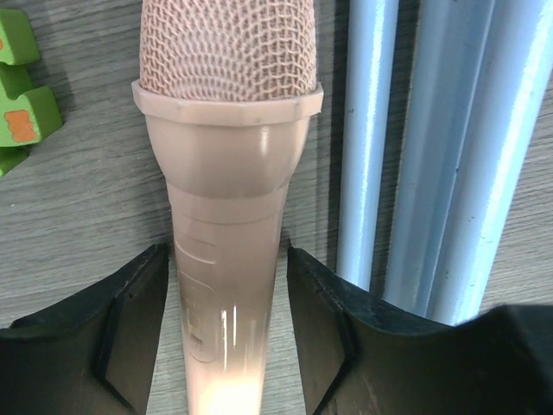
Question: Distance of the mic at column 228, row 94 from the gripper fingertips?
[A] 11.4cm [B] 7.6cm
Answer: B

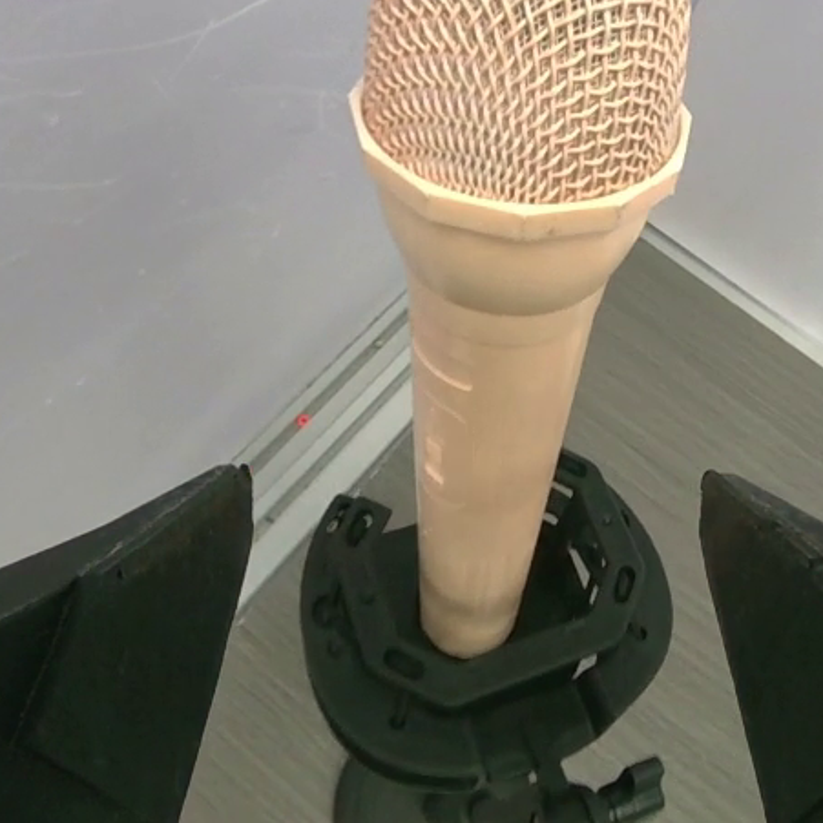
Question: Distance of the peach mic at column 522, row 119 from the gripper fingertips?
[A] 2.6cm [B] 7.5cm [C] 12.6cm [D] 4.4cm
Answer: B

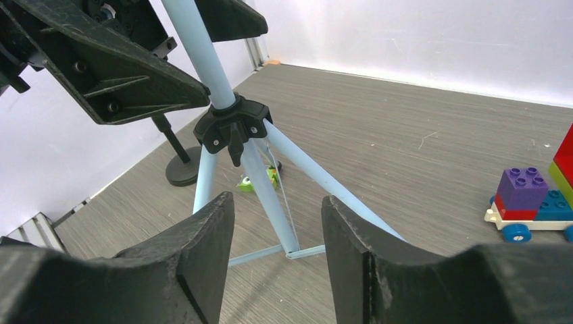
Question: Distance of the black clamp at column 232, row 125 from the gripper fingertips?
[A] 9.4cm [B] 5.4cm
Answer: A

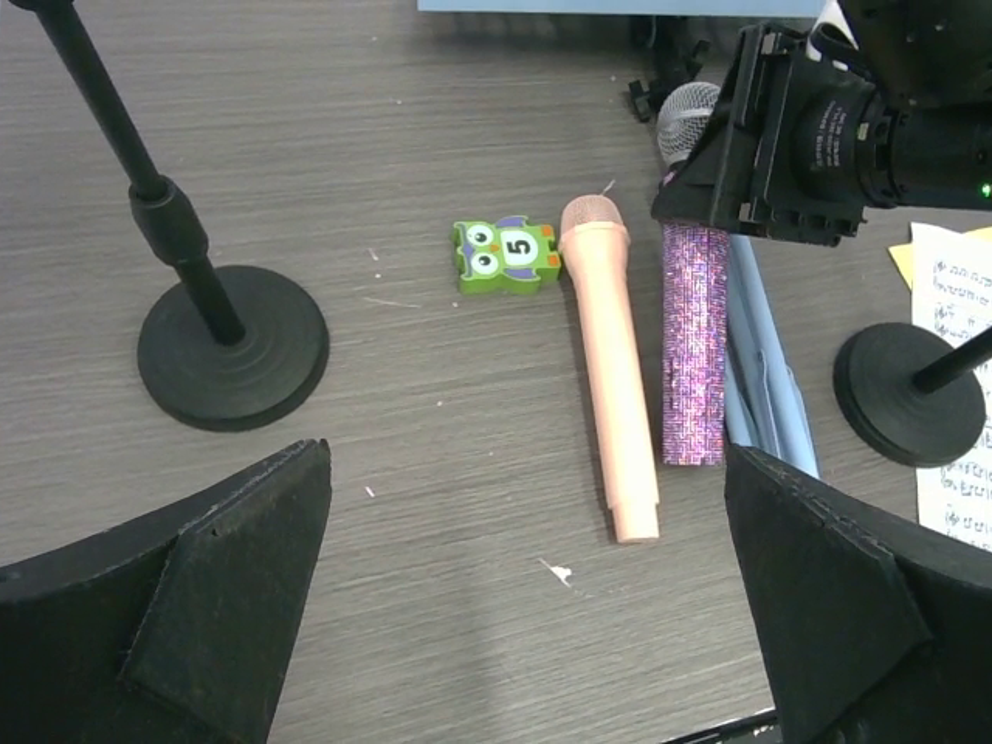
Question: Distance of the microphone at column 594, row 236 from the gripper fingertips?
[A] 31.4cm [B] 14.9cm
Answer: A

